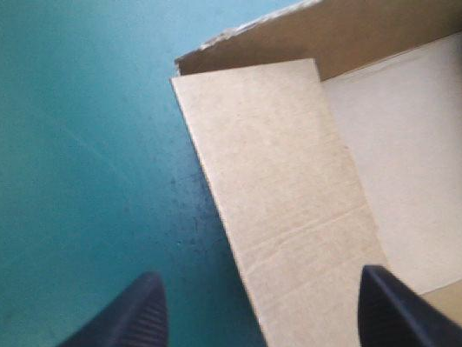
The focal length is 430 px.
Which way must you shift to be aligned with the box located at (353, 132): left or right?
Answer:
Hmm, right.
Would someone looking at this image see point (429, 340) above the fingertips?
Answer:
No.
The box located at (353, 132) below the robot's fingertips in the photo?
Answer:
No.
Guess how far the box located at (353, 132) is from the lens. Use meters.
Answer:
0.324 metres or so.
